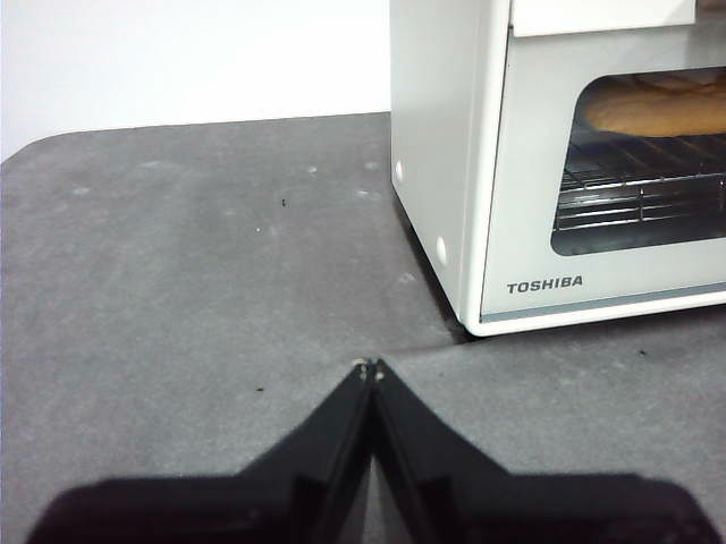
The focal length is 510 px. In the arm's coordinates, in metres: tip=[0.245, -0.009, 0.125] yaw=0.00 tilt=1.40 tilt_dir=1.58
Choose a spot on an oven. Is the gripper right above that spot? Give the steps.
Oven: at (546, 170)
Where the gripper would land: below the picture
Offset right in the picture ≈ 0.075 m
Offset up in the picture ≈ 0.124 m
Picture right, in the arm's axes = (cos(yaw), sin(yaw)) = (cos(0.00), sin(0.00)) = (1.000, 0.000)
Picture up, in the arm's axes = (-sin(yaw), cos(yaw)) = (0.000, 1.000)
Move = offset right × picture right + offset up × picture up = 0.075 × (1.000, 0.000) + 0.124 × (0.000, 1.000) = (0.075, 0.124) m
Target = tip + move = (0.245, -0.009) + (0.075, 0.124) = (0.320, 0.115) m
Distance to move = √(0.075² + 0.124²) = 0.145 m
Lined up (within 0.02 m)? 0.145 ≥ 0.02, so no
